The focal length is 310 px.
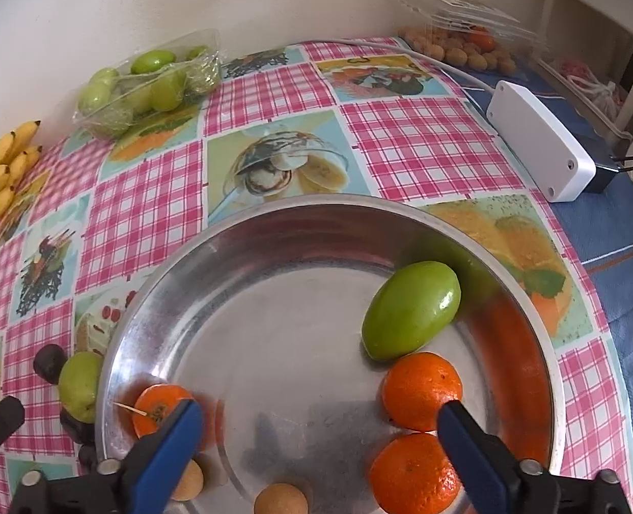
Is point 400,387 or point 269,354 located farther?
point 269,354

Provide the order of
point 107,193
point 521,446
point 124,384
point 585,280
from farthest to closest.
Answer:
point 107,193, point 585,280, point 124,384, point 521,446

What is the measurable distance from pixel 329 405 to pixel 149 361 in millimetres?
103

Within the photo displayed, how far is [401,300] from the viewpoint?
140 millimetres

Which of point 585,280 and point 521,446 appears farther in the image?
point 585,280

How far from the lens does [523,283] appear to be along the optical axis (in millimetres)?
168

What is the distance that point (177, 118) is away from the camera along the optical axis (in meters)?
0.294

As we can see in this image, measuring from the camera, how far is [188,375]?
158 millimetres

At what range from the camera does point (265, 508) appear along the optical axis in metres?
0.104

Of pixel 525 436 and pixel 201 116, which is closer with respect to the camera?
pixel 525 436

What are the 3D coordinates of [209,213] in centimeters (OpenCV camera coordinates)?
(-7.7, -3.4, 21.9)

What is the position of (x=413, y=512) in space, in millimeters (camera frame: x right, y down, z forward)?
(39, 98, 88)

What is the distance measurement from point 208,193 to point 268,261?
0.298ft

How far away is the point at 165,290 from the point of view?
0.157m

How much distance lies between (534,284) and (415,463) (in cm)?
13.9

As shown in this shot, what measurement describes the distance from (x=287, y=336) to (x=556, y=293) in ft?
0.577

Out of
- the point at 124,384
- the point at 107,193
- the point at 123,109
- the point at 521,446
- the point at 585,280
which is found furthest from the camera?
the point at 123,109

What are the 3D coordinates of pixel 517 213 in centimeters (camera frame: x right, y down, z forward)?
(14.6, -3.8, 19.5)

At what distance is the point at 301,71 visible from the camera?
321 mm

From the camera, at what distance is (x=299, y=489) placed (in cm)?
12.3

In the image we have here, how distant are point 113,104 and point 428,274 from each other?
348 mm

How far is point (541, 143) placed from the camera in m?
0.194

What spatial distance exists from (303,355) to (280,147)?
6.60 inches
